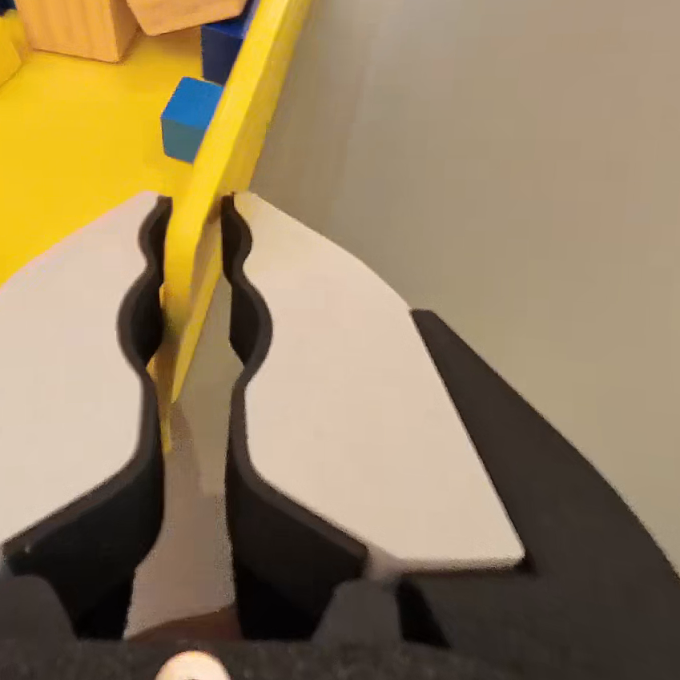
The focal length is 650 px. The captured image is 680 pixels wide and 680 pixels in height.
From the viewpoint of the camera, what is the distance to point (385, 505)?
74mm

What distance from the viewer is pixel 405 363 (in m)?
0.09

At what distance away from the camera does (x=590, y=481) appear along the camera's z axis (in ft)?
0.27

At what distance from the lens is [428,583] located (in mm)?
68

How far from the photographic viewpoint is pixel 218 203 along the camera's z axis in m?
0.12

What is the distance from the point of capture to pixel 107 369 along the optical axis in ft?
0.26

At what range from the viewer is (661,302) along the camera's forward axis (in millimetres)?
220
